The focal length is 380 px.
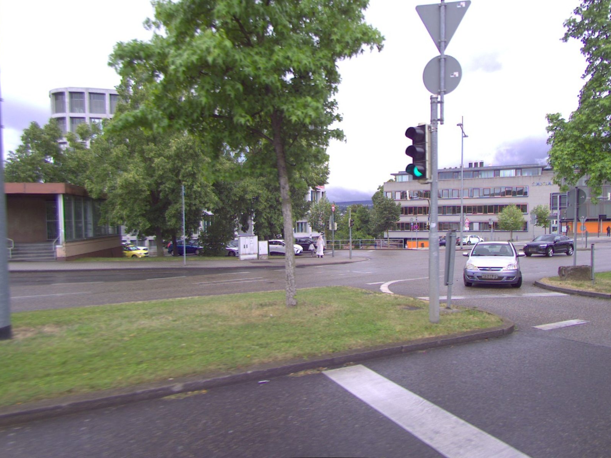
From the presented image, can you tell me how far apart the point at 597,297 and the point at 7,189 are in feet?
80.2

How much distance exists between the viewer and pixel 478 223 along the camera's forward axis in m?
72.8

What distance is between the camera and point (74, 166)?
110ft

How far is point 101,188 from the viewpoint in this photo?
20317mm

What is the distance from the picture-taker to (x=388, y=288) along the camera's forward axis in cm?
1092

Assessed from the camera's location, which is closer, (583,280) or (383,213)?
(583,280)

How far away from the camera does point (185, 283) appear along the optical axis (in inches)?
504

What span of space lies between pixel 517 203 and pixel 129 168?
7069cm

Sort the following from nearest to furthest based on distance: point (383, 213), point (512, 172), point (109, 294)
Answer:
point (109, 294), point (383, 213), point (512, 172)

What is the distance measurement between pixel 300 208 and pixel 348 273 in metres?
11.7

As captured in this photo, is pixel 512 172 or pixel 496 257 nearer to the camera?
pixel 496 257

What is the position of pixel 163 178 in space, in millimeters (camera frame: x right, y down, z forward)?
(-7411, -2557, 20272)

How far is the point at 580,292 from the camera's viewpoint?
927 centimetres

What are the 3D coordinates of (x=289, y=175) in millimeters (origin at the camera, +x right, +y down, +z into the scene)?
(-287, -948, 7017)

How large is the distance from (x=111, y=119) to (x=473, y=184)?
76298 millimetres

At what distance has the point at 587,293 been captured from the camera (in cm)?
908

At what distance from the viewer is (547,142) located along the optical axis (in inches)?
465

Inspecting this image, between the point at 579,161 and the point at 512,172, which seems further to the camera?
the point at 512,172

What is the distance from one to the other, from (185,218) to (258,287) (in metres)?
13.9

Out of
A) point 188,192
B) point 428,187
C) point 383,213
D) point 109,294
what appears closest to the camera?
point 428,187

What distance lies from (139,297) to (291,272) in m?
5.00

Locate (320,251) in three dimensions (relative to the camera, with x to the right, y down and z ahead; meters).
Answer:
(1.09, 1.56, 27.46)

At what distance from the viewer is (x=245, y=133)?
6838 mm
